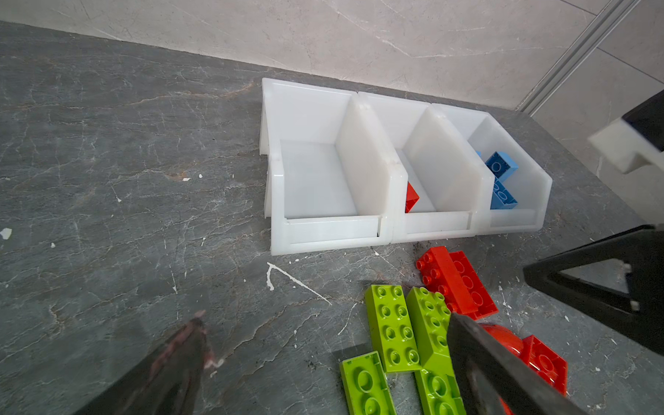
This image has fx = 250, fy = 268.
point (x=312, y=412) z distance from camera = 18.4 centimeters
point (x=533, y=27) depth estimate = 55.9 centimeters
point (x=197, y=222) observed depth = 24.0 centimeters
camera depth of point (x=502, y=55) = 59.2 centimeters
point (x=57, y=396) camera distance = 15.4 centimeters
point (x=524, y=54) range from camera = 60.6 centimeters
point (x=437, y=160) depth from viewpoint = 34.2 centimeters
